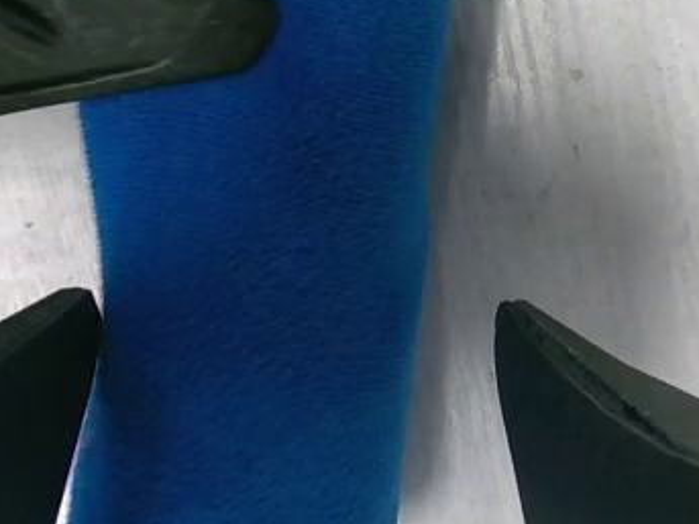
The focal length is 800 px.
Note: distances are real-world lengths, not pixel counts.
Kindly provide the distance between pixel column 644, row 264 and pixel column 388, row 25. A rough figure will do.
Approximately 8 cm.
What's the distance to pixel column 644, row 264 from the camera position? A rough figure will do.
Approximately 17 cm.
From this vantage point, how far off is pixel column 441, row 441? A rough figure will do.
Approximately 19 cm.
